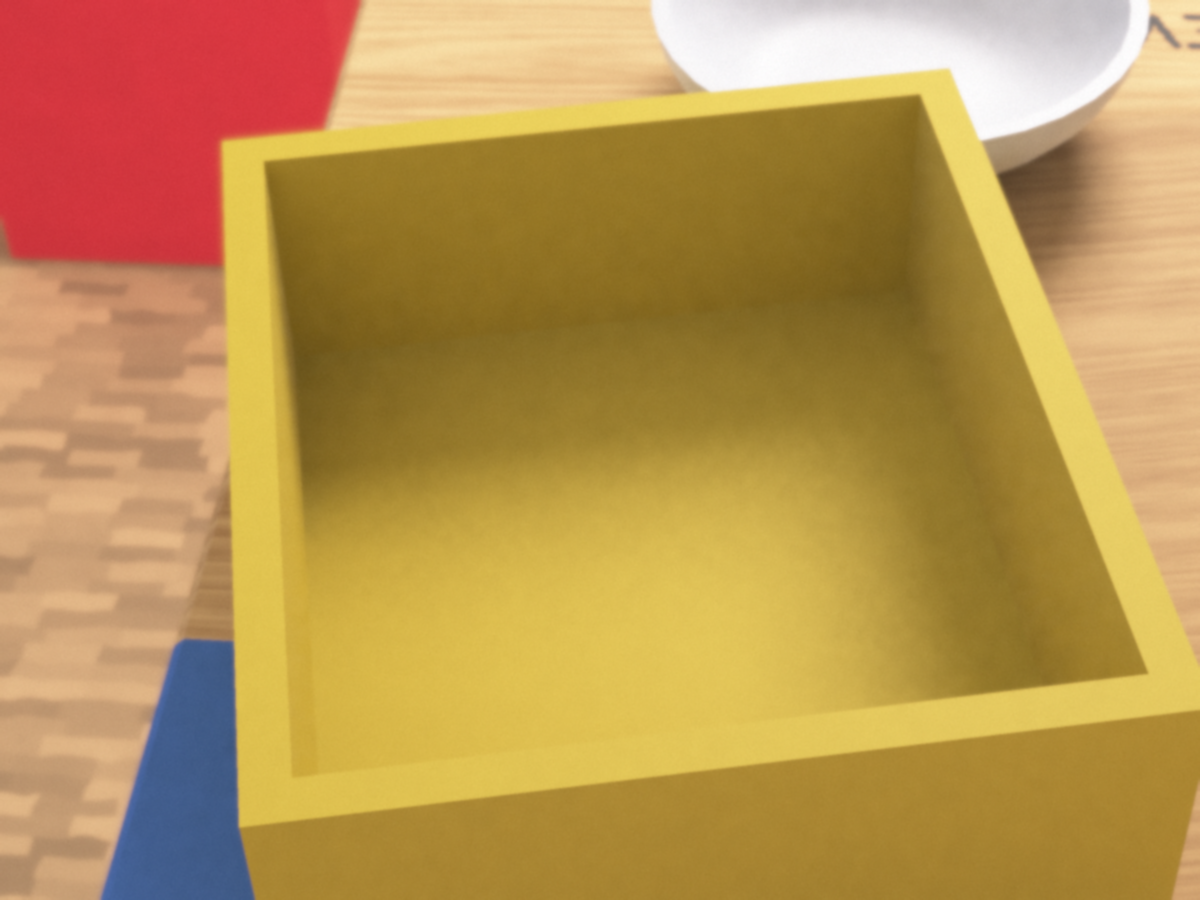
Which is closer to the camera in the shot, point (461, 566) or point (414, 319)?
point (461, 566)

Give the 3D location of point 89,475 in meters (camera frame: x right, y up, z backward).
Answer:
(-0.347, -0.017, -1.610)

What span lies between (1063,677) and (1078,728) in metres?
0.049

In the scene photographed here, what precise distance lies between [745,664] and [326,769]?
6.6cm

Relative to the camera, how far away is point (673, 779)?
299mm

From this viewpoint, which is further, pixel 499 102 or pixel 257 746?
pixel 499 102

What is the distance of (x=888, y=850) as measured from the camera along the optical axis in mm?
315

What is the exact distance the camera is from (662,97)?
0.403 m

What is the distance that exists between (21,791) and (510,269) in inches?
42.45

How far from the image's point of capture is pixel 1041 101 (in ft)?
1.535

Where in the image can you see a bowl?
(884,36)

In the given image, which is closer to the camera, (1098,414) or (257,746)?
(257,746)

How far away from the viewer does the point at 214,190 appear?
1714 millimetres

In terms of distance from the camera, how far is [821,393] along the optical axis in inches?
16.24

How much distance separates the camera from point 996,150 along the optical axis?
1.411 ft

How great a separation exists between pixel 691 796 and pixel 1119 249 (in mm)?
184

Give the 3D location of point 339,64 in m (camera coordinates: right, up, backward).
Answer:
(-0.181, 0.268, -1.649)

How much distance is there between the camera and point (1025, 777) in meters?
0.308
